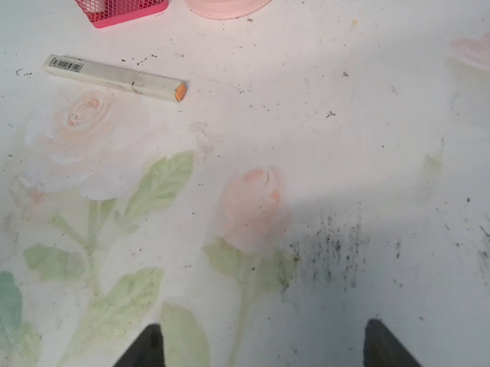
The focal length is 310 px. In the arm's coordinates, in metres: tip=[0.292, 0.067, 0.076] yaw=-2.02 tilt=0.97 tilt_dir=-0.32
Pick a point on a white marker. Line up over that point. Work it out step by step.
White marker: pixel (117, 79)
Spot straight below the gripper: (282, 335)
Error right in the picture: about -0.122 m
Error up in the picture: about 0.162 m
Picture right, in the arm's axes = (cos(yaw), sin(yaw)) = (cos(-2.02), sin(-2.02)) = (-0.434, -0.901)
Picture up, in the arm's axes = (-sin(yaw), cos(yaw)) = (0.901, -0.434)
Move = error right * picture right + error up * picture up = -0.122 * (-0.434, -0.901) + 0.162 * (0.901, -0.434) = (0.199, 0.040) m
New position = tip + move = (0.292, 0.067) + (0.199, 0.040) = (0.491, 0.107) m
Length of the move = sqrt(0.199^2 + 0.040^2) = 0.203 m
Lined up before moving (within 0.02 m)? 0.203 >= 0.02, so no
